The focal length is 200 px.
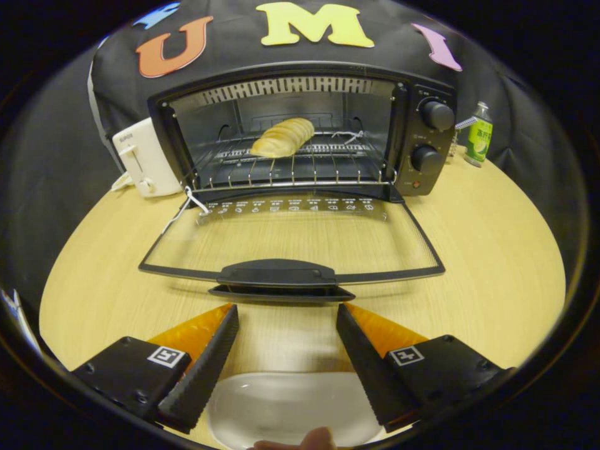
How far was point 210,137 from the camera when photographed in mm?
270

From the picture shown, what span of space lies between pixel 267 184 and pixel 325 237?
0.330ft

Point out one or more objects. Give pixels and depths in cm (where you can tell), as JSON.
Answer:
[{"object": "white toaster", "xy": [145, 159], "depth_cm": 23.8}, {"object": "clear plate", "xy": [289, 407]}, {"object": "green bottle", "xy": [479, 134]}, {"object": "toaster oven door", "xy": [292, 237], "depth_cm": 22.0}, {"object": "bread", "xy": [283, 137]}]

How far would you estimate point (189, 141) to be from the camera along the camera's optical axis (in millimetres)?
209

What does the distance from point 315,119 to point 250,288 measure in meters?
0.350

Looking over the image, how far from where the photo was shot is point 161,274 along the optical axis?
142mm

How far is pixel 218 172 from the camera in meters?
0.272

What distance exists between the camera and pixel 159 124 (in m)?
0.159

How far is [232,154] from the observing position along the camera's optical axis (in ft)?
0.985

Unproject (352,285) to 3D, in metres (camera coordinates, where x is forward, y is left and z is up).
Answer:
(0.171, -0.047, -0.062)

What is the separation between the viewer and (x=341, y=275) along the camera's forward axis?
0.131 m

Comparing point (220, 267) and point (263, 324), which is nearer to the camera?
point (263, 324)

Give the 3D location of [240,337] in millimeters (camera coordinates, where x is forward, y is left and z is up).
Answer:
(142, 49, -109)

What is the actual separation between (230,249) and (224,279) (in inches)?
3.53

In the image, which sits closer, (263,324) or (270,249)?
(263,324)

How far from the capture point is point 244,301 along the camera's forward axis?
169 millimetres

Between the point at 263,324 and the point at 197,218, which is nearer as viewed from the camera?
the point at 263,324

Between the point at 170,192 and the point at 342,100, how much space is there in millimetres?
360
